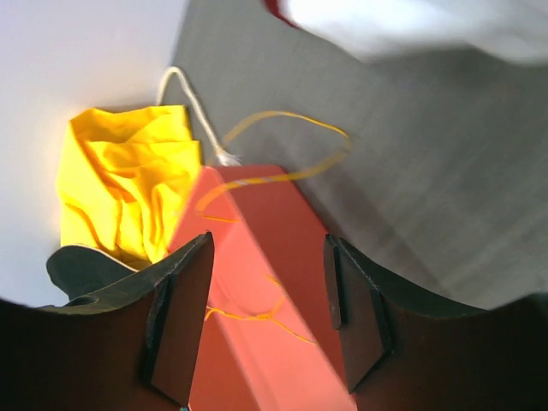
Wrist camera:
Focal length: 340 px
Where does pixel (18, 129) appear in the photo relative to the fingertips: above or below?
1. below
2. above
2

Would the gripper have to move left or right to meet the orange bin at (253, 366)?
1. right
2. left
2

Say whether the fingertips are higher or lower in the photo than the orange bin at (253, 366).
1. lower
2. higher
2

